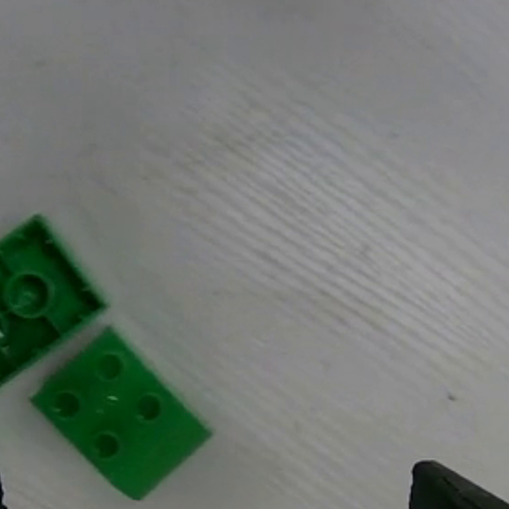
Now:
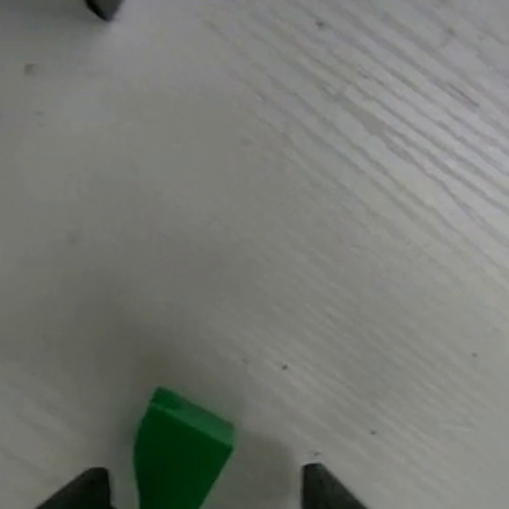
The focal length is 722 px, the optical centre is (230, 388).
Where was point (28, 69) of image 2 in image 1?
out of view
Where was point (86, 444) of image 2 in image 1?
out of view
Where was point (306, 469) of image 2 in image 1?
on the gripper
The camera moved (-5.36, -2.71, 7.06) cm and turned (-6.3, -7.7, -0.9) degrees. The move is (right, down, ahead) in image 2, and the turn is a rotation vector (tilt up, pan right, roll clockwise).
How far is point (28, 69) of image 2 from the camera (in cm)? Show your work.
Same point in image 1: out of view, so can't triangulate
Depth ≈ 14.1 cm
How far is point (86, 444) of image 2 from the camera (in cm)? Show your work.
Same point in image 1: out of view, so can't triangulate
Depth ≈ 16.0 cm
